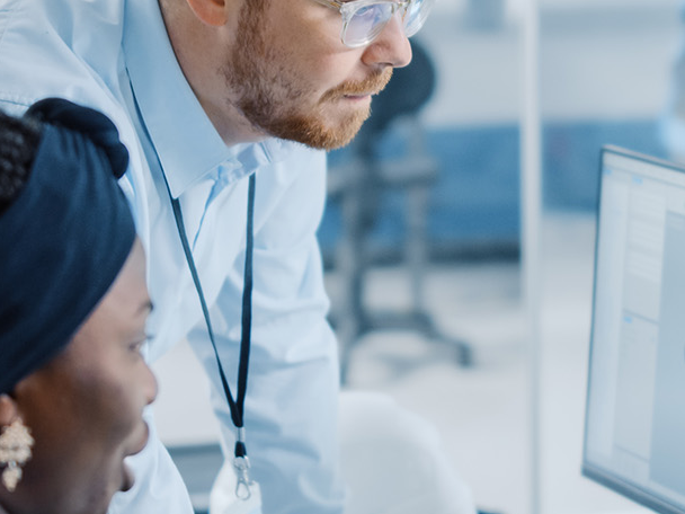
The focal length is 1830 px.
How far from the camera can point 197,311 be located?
1.84 m

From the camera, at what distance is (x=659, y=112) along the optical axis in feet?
14.8

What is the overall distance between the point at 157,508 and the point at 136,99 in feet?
1.30

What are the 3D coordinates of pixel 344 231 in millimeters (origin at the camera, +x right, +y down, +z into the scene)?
(7, -64, 4695)

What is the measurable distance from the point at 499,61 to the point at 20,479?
3895mm

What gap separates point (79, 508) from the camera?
103 cm

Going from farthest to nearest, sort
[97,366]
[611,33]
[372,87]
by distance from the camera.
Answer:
[611,33] > [372,87] > [97,366]

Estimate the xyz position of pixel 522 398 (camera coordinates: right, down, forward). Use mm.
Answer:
(470, 371, 4795)

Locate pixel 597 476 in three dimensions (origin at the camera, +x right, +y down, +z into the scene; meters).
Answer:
(0.25, 0.22, 1.80)

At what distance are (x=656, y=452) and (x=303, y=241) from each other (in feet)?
1.41

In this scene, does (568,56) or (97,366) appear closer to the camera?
(97,366)

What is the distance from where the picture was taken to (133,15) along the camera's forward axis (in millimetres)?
1693

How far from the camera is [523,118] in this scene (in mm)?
3721

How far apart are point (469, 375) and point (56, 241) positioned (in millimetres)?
3929

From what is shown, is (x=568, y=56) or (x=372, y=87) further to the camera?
(x=568, y=56)

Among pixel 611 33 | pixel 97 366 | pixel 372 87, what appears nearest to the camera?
pixel 97 366

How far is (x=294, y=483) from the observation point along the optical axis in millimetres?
1838

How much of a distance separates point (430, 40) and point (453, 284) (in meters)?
0.82

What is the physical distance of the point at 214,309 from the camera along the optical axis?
1.84 metres

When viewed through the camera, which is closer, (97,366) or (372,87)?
(97,366)

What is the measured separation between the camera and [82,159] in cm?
102

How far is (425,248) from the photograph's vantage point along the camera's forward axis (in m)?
4.86

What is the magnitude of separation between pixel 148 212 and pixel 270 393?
0.30m
